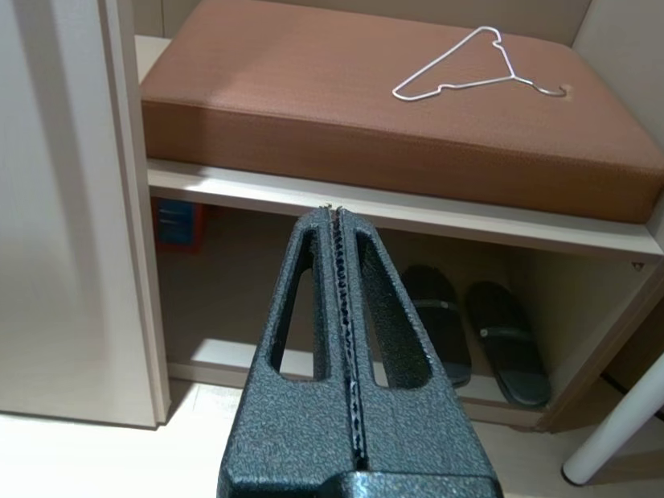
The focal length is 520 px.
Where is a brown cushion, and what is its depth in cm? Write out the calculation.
Pixel: (344, 114)
Edges: (149, 71), (653, 140)
Apparent size = √((653 - 149)² + (140 - 71)²) = 509 px
Actual size ≈ 66.8 cm
Depth = focal length × actual size / apparent size = 520 × 66.8 / 509 = 68.2 cm
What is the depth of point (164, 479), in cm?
81.2
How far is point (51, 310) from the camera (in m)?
0.69
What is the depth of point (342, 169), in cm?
67.7
